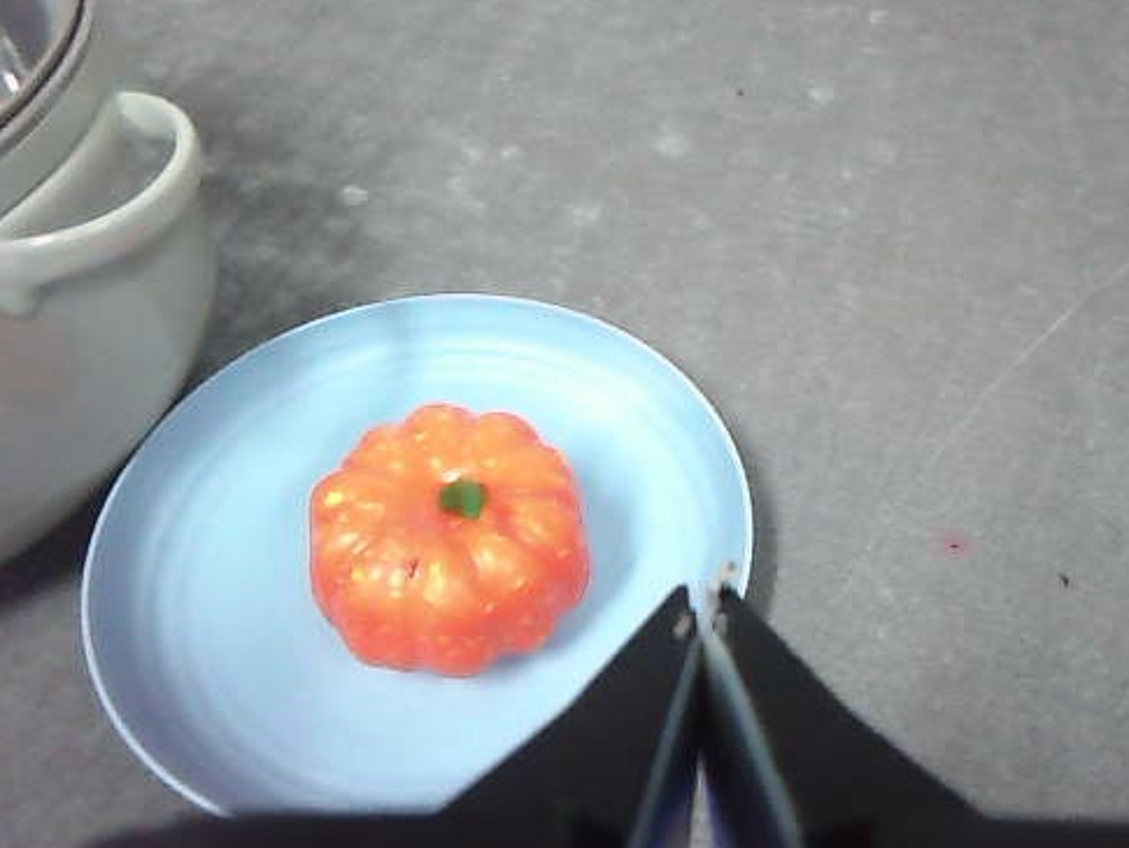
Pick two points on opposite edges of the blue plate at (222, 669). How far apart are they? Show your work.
Actual span ≈ 19.8 cm
Opposite edges: (123, 737), (656, 353)
Span in pixels = √((656 - 123)² + (737 - 353)²) = 657 px
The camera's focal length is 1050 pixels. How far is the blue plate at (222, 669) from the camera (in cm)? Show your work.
Depth = focal length × actual span / span in pixels = 1050 × 19.8 / 657 = 31.6 cm
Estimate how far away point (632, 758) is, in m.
0.086
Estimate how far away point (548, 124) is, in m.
0.497
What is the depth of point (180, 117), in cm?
29.1
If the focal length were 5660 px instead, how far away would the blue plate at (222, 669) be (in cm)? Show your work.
Depth = focal length × actual span / span in pixels = 5660 × 19.8 / 657 = 170.6 cm
